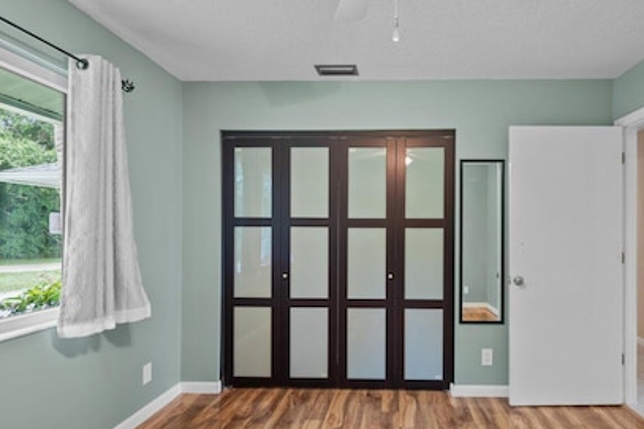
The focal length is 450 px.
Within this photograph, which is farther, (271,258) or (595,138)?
(271,258)

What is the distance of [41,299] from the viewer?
2496mm

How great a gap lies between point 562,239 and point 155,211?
118 inches

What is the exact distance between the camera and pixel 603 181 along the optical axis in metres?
3.09

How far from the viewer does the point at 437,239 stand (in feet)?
11.5

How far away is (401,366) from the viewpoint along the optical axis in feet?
11.6

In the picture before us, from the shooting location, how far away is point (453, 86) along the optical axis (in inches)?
137

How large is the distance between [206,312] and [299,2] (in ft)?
8.09

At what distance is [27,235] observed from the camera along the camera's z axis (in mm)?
2427

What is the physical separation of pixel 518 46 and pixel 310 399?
2.91 metres

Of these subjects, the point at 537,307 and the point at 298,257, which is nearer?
the point at 537,307

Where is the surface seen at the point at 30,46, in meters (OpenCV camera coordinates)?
(-1.35, -0.79, 2.36)

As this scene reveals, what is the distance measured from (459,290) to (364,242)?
0.85 m

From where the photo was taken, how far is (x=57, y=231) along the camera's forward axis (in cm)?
259

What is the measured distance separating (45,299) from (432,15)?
254cm

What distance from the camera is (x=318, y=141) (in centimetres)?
368

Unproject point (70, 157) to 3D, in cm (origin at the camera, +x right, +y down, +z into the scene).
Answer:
(-125, -29, 249)

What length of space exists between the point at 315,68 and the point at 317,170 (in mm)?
778

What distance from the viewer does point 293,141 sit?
146 inches

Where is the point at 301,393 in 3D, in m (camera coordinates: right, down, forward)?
(-0.14, 1.41, 3.57)

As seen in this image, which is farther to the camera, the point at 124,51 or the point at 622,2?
the point at 124,51
